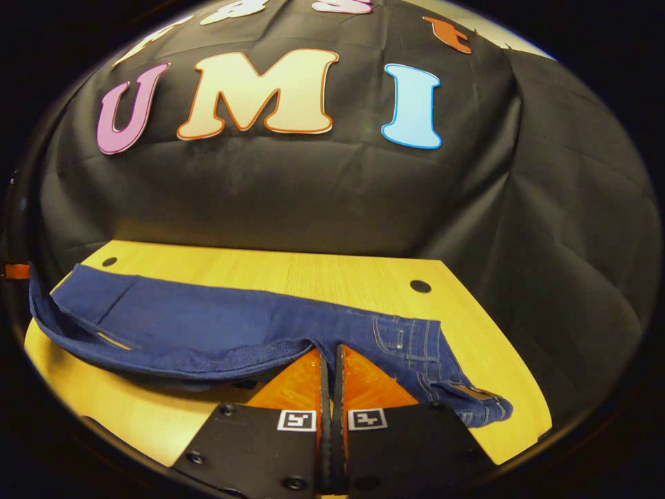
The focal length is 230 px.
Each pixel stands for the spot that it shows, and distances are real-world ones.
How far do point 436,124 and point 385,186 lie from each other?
0.862ft

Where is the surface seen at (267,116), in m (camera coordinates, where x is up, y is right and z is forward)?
(0.334, -0.142, 0.392)

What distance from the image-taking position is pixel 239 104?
14.09 inches

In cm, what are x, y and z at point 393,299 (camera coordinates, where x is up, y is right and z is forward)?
(-12.2, 13.2, 45.2)

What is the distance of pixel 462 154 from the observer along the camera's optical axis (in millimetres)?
517

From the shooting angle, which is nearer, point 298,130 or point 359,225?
point 298,130

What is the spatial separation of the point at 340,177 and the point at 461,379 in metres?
0.519

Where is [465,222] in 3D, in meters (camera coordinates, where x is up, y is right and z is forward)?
(0.107, 0.445, 0.645)

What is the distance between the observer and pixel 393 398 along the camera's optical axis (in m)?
0.079

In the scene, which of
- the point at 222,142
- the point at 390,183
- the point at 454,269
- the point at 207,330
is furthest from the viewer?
the point at 454,269

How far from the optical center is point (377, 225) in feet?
1.931

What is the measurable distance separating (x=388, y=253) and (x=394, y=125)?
40.8 centimetres

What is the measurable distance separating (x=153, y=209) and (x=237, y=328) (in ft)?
1.443

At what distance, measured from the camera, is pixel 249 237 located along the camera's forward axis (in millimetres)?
544

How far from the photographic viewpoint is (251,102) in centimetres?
36.3

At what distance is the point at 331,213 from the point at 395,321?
331 millimetres

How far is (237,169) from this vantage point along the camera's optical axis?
1.459 ft

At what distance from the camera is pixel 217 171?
0.435 meters

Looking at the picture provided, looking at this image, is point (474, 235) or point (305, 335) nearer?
point (305, 335)

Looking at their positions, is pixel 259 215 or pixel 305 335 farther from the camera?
pixel 259 215

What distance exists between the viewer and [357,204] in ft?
1.792

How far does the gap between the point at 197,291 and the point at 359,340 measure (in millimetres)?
311

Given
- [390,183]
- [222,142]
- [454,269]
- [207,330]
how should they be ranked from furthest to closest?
[454,269] > [390,183] > [222,142] > [207,330]
